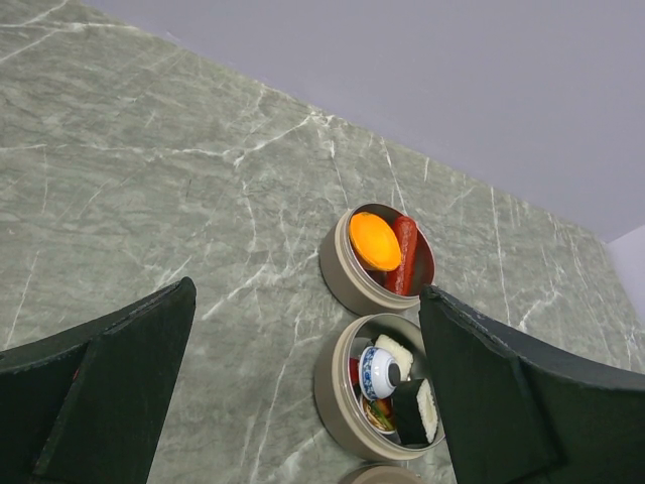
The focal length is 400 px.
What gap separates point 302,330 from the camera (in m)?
0.359

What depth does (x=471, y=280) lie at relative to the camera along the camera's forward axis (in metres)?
0.523

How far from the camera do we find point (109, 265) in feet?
0.994

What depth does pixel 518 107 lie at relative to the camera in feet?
1.877

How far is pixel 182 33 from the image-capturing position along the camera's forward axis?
1.537 ft

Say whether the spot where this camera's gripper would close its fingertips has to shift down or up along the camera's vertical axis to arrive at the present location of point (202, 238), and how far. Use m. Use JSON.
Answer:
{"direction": "up", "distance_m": 0.023}

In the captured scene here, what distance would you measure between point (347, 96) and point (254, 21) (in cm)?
15.4

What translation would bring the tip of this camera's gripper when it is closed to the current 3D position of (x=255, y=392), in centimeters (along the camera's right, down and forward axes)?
(-4.6, 9.9, 15.9)

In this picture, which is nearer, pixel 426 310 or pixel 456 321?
pixel 456 321

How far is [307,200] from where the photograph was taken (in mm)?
447

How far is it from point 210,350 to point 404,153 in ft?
1.403

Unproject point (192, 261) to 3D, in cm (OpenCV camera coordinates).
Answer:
(-11.0, 1.5, 34.0)

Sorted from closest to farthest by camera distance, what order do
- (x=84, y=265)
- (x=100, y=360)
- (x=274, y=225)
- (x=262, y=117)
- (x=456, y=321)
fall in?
(x=100, y=360) < (x=456, y=321) < (x=84, y=265) < (x=274, y=225) < (x=262, y=117)

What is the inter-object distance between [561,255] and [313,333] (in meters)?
0.553

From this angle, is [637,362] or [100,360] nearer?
[100,360]

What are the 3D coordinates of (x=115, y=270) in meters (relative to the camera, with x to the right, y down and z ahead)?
(-0.159, 0.020, 0.303)

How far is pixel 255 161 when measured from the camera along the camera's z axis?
1.435 feet

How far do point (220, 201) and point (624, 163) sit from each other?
27.13 inches

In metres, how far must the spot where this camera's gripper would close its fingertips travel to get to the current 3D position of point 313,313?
0.230

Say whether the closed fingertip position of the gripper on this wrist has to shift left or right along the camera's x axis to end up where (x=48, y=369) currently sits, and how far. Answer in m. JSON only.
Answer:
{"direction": "left", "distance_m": 0.044}

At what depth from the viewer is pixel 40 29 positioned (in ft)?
1.262

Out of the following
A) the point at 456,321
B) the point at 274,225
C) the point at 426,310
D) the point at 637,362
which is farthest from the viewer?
the point at 637,362

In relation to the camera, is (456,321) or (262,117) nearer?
(456,321)

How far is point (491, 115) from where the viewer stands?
1.911 ft

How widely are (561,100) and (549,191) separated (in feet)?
0.673

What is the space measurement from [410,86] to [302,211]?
253 millimetres

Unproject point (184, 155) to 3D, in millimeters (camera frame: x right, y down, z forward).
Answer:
(-136, -89, 394)
